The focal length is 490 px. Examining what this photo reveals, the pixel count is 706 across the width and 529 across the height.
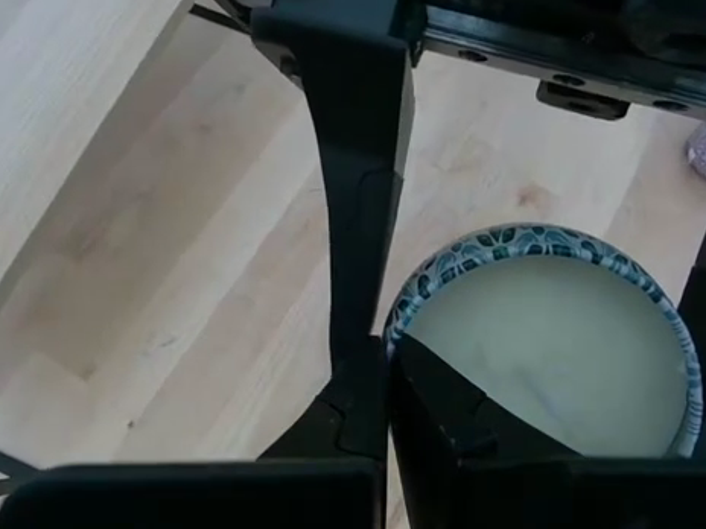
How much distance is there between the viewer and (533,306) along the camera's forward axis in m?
0.11

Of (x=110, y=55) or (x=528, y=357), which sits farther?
(x=110, y=55)

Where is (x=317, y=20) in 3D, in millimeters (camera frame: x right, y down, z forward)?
(-6, -44, 87)

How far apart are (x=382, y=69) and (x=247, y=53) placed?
406mm

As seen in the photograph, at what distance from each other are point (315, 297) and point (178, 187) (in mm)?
147

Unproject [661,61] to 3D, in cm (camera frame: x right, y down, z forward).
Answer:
(5.8, -3.9, 9.5)

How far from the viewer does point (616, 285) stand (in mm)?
105

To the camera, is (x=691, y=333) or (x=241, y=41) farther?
(x=241, y=41)

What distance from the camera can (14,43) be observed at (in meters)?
0.26

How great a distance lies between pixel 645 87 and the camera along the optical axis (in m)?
0.10

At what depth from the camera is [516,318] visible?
0.11m

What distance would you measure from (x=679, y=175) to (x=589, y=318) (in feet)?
1.39

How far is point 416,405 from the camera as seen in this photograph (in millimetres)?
77

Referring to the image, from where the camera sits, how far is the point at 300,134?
0.43 metres

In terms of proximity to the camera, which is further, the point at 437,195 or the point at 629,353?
the point at 437,195

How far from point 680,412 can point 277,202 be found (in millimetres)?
340

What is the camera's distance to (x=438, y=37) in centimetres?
10.3

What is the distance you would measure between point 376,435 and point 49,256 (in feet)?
1.30

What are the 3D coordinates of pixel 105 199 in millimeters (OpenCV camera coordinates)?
(-203, -53, 395)

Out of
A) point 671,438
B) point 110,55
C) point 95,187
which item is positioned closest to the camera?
point 671,438

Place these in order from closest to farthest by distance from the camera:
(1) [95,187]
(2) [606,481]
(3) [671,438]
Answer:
(2) [606,481]
(3) [671,438]
(1) [95,187]

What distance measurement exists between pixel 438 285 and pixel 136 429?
0.32 metres

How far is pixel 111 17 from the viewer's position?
27.4 cm
